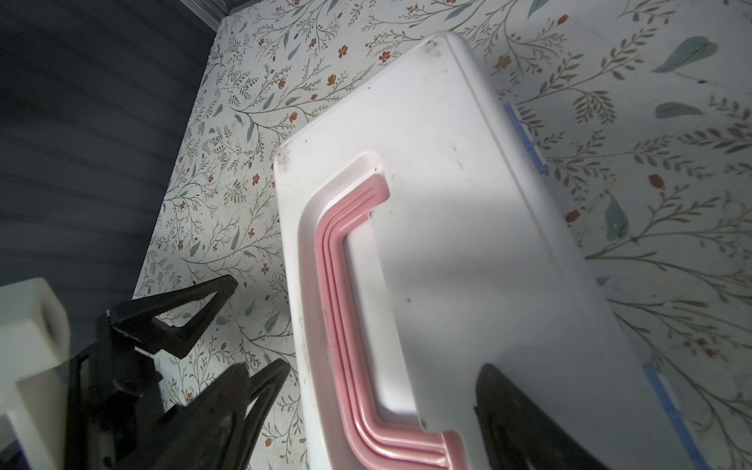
Prompt: Camera-to-pink plastic handle range? Round it.
Response: 11 centimeters

Prompt: Is the closest approach of the TCP's axis to the pink plastic handle within 2.4 centimeters?
Response: no

